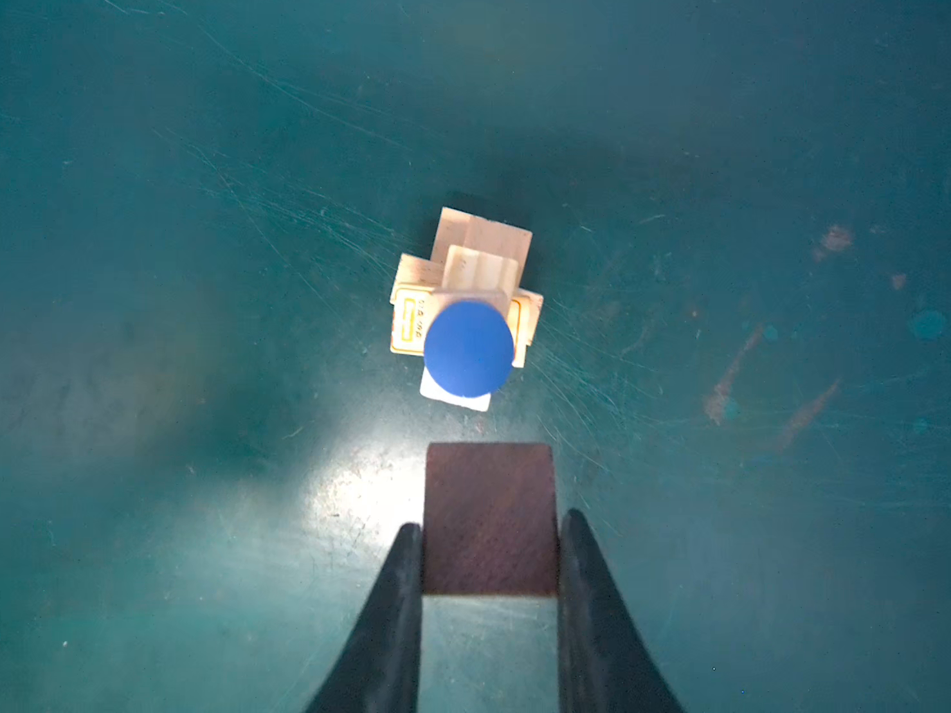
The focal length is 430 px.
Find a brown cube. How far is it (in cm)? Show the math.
Position in the image: (491, 510)
Opposite edges: (424, 518), (555, 519)
Apparent size = sqrt((555 - 424)^2 + (519 - 518)^2) = 131 px
Real size: about 2.7 cm
Distance from the camera = focal length * real size / apparent size = 430 * 2.7 / 131 = 8.9 cm
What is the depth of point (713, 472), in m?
0.249
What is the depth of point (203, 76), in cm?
24.3
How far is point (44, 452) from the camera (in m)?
0.262
